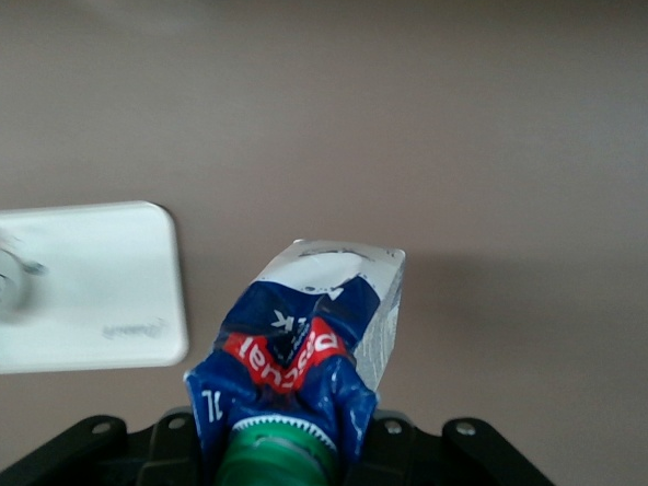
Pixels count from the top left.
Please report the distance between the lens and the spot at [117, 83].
52.7 cm.
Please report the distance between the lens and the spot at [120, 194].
54.8 cm.
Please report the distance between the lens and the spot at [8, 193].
55.5 cm.
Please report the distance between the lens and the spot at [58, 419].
60.5 cm.
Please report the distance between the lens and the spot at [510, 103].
51.1 cm.
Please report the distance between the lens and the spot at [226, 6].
50.7 cm.
